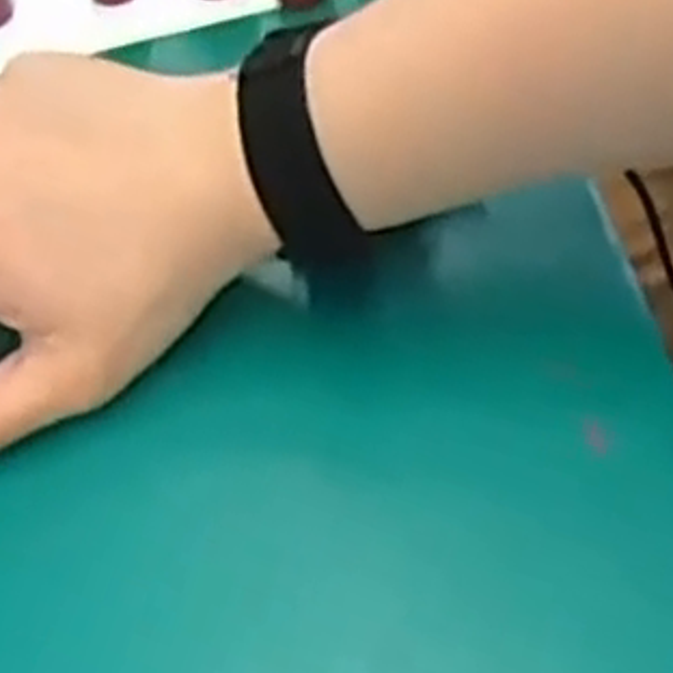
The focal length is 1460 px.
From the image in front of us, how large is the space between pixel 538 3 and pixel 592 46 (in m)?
0.02

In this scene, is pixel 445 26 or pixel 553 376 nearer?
pixel 445 26

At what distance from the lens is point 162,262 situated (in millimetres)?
406

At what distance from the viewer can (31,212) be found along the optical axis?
0.40m

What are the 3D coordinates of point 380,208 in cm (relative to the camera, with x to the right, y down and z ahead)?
(1.2, -3.6, 40.5)

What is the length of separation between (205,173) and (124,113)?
36 mm

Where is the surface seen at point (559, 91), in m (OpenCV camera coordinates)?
(0.058, -0.064, 0.377)

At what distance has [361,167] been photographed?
39.8cm

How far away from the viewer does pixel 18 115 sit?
0.42 metres

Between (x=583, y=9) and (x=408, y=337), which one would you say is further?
(x=408, y=337)

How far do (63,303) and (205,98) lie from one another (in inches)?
2.76

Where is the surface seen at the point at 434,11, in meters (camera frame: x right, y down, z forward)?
(0.025, -0.083, 0.370)

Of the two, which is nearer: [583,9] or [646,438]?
[583,9]

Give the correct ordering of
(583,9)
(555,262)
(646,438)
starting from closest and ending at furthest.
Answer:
(583,9), (646,438), (555,262)

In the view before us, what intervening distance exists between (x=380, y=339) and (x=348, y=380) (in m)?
0.02

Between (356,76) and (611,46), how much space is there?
0.07m

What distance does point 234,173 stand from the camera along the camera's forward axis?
399 mm

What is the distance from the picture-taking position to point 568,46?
0.37 meters

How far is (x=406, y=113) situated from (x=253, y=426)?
3.93 inches

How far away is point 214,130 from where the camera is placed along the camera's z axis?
0.40 meters

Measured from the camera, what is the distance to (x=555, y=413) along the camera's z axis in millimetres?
408

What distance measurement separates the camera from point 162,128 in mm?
409

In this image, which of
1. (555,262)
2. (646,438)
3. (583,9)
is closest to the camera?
(583,9)
